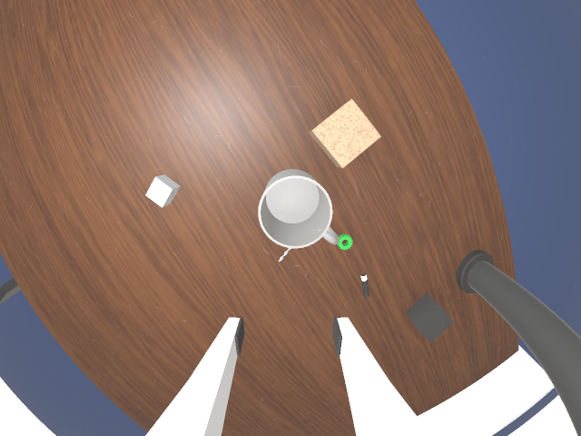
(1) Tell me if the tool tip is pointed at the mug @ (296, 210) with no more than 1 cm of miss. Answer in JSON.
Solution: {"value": false}
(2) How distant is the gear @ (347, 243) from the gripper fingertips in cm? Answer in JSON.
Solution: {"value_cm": 29.6}
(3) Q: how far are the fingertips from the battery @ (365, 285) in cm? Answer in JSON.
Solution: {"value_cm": 32.6}
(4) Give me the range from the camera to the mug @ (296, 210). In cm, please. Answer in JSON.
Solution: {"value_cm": 43.4}
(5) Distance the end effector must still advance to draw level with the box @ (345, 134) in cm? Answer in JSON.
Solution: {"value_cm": 23.1}
